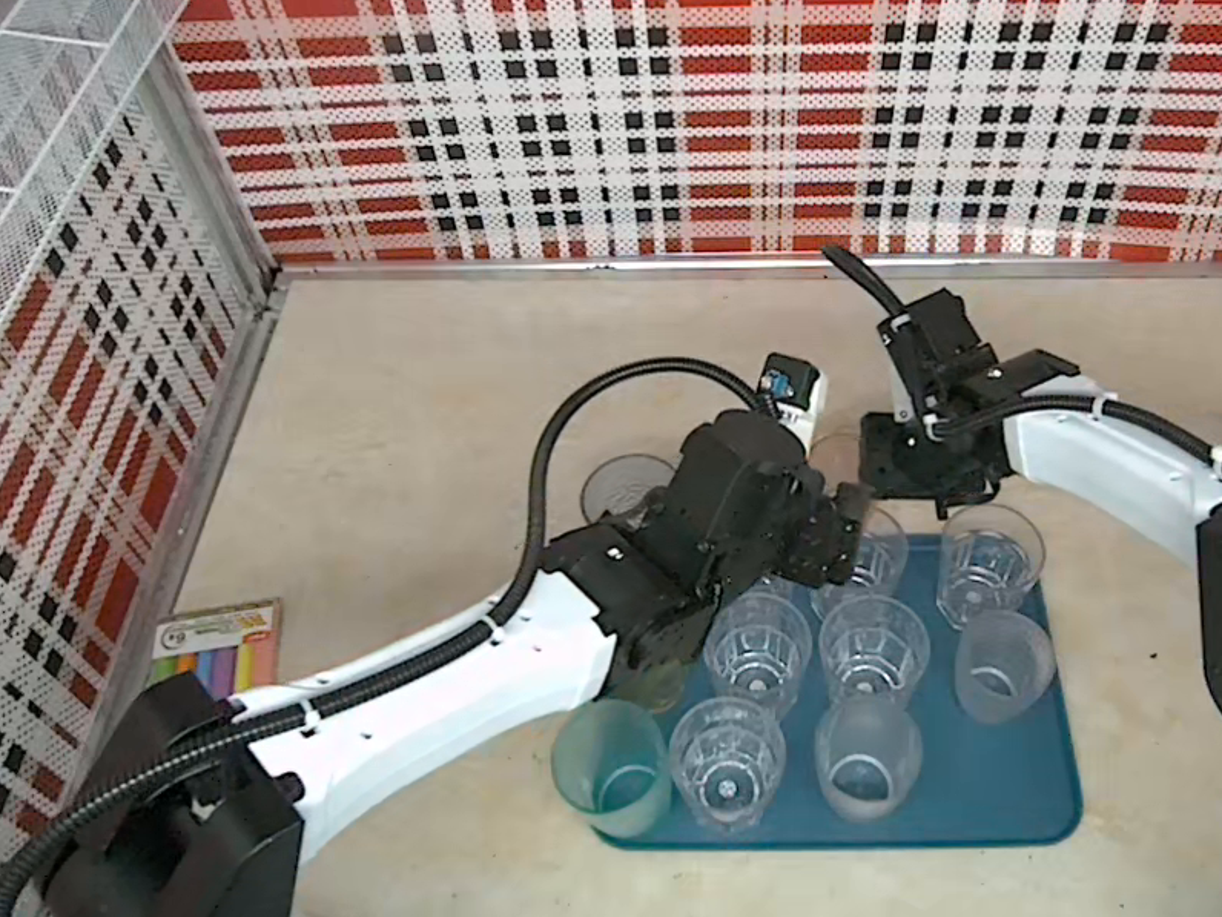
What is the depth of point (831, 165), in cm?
120.7
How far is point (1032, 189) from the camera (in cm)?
122.9
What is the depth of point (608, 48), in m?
1.070
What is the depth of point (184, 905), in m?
0.421
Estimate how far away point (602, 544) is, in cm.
61.8
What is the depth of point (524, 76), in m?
1.097
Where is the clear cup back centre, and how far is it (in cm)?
(869, 655), 92.9 cm
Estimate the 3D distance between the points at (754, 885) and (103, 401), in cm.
69.4
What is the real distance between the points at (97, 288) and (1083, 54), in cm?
92.9
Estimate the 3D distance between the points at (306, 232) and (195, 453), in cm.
26.4
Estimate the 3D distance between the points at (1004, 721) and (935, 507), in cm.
19.5
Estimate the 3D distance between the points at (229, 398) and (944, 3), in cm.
82.5
